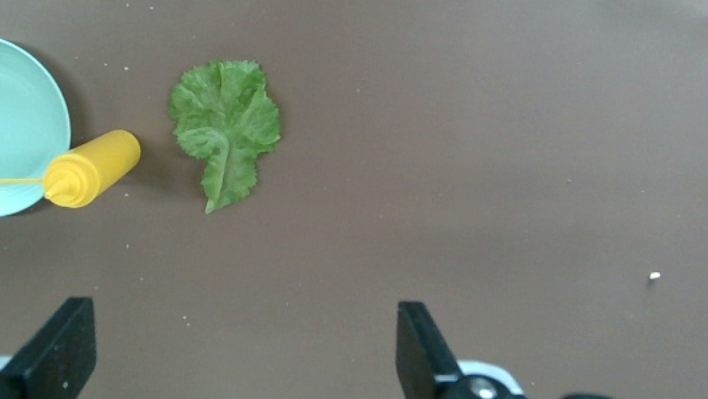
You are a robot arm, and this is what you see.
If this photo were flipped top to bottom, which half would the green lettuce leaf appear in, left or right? Left.
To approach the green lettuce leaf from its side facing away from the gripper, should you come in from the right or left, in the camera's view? Left.
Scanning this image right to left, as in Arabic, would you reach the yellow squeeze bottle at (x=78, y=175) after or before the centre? After.
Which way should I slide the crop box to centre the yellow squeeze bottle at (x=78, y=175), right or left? Left.
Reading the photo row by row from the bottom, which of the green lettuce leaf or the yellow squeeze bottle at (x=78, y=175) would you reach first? The yellow squeeze bottle.
